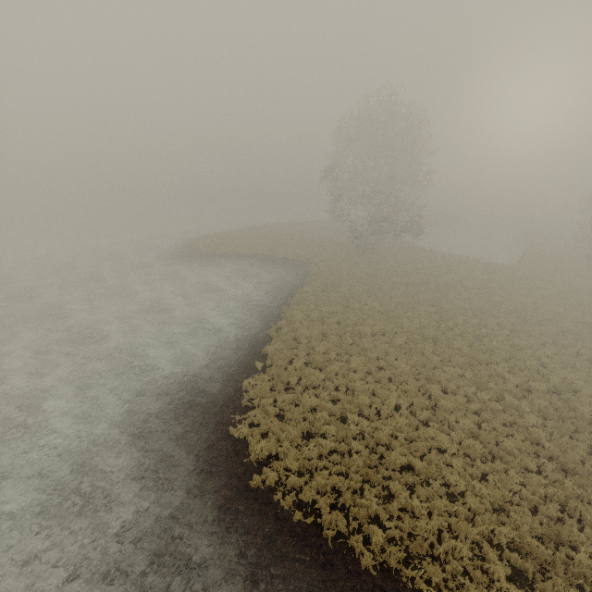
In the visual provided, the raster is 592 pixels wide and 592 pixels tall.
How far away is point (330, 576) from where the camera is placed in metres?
8.35

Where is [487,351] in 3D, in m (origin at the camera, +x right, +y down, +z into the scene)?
(12.11, 3.53, 18.67)

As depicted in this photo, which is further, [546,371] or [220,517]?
[546,371]

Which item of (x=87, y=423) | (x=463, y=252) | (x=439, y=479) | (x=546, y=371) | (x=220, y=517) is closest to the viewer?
(x=220, y=517)

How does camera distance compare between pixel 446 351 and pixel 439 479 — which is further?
pixel 446 351

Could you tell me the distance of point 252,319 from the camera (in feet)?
71.7

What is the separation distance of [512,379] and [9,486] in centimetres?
2257

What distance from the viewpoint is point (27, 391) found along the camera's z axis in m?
14.6

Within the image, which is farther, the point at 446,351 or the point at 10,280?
the point at 10,280

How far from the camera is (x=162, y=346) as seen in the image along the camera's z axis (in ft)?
60.4

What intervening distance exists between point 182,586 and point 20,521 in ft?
19.4

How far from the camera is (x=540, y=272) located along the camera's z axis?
1335 inches

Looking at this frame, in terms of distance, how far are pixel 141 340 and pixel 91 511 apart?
10.6 meters

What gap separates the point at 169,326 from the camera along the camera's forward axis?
20.7 m

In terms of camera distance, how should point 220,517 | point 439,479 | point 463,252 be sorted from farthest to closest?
1. point 463,252
2. point 439,479
3. point 220,517

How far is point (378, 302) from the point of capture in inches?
969

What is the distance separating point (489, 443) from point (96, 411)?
17.5 meters

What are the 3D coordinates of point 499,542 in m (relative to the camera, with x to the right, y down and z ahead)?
(6.31, 7.66, 9.20)

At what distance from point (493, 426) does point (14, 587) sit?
1761cm

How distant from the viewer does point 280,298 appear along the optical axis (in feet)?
83.5

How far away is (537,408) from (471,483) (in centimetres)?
658
